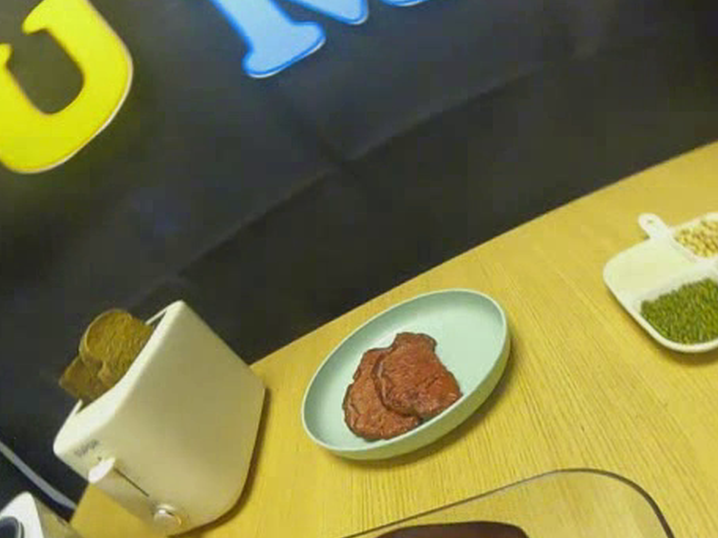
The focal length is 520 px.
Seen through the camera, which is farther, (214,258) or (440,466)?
(214,258)

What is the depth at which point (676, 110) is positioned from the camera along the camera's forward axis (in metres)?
0.57

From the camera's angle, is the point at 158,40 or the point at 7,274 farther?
the point at 7,274

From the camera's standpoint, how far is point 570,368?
0.35 m

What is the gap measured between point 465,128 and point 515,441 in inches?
18.69

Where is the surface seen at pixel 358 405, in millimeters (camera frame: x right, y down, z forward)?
(-1, 137, 435)

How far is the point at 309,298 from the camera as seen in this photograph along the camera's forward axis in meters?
0.76

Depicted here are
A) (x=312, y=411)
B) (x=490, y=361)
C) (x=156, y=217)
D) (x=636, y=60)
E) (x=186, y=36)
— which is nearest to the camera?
(x=490, y=361)

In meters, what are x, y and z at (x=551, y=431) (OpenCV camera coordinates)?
(0.133, 0.121, 0.309)

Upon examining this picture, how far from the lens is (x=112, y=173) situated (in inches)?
27.37

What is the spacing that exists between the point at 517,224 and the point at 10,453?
1131 millimetres

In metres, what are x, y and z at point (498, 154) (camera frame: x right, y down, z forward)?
(0.181, -0.180, 0.646)

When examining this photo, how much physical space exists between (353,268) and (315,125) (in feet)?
0.79

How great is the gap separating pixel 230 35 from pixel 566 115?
0.46 meters

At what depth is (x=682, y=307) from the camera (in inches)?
12.91

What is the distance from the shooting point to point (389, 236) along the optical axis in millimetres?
712

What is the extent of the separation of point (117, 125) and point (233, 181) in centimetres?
21.6

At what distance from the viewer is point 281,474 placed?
43.6cm

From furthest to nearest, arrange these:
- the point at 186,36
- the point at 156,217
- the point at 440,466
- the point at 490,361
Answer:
the point at 156,217 → the point at 186,36 → the point at 490,361 → the point at 440,466

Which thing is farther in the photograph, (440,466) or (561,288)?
(561,288)

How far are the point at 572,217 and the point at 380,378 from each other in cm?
33.9

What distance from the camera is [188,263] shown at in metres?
0.74

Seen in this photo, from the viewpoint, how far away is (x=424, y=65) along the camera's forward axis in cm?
61.5
